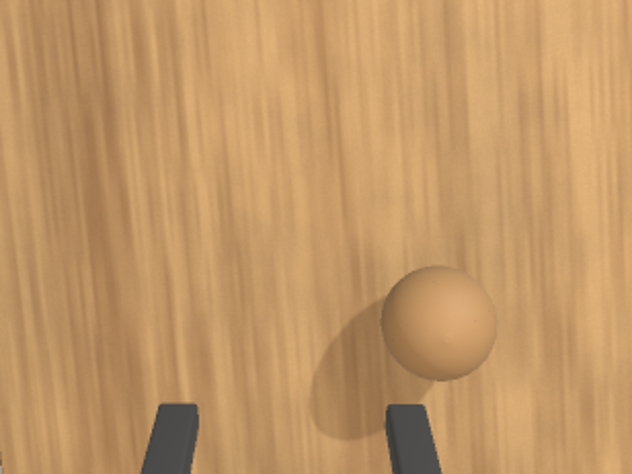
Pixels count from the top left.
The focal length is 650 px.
Find the distance between the ball at 440,323 and the camera. Round it.

approx. 9 in

Checking: how far is the point at 11,142 from my camera right now? Round it.

approx. 11 in

From the camera's point of view, is the point at 85,269 more than 17 in away?

no

If I drew a straight line from the ball at 440,323 to the point at 378,212, how long would it be? Round it.

approx. 2 in

Checking: how far is the point at 148,351 from the point at 5,228? Round it.

approx. 3 in

